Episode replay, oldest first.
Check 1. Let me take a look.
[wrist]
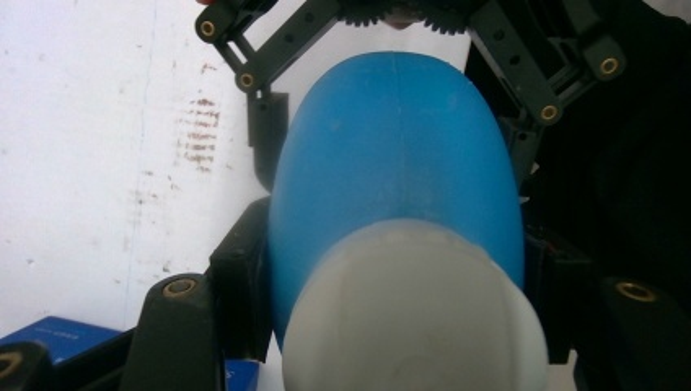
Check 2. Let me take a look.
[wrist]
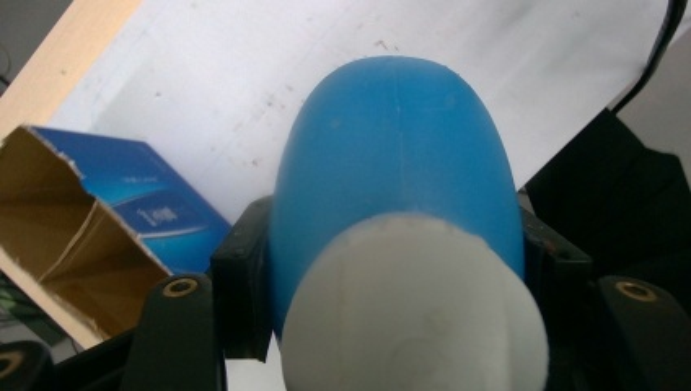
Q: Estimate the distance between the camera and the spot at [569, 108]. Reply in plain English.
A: The spot at [569, 108] is at a depth of 41.5 cm.
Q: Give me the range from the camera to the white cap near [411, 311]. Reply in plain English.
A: Along the camera's viewing axis, the white cap near [411, 311] is 5.0 cm out.
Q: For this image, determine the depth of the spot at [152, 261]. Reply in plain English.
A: The spot at [152, 261] sits 44.2 cm from the camera.
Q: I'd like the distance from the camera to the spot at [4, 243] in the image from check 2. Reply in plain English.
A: The spot at [4, 243] in the image from check 2 is at a depth of 31.9 cm.
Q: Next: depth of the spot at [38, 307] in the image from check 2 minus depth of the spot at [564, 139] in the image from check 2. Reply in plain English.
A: Behind the spot at [564, 139] in the image from check 2, at a greater camera distance, sits the spot at [38, 307] in the image from check 2, by 78.4 cm.
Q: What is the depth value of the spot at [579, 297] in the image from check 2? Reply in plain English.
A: The spot at [579, 297] in the image from check 2 has a depth from the camera of 7.2 cm.
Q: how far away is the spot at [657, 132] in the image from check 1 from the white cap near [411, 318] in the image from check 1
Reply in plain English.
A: The straight-line distance between the white cap near [411, 318] in the image from check 1 and the spot at [657, 132] in the image from check 1 is 44.7 cm.
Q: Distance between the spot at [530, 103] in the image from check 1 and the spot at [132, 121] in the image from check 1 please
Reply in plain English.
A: Straight-line distance, the spot at [530, 103] in the image from check 1 to the spot at [132, 121] in the image from check 1: 36.9 cm.
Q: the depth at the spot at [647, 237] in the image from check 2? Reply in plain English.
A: The spot at [647, 237] in the image from check 2 sits 49.1 cm from the camera.
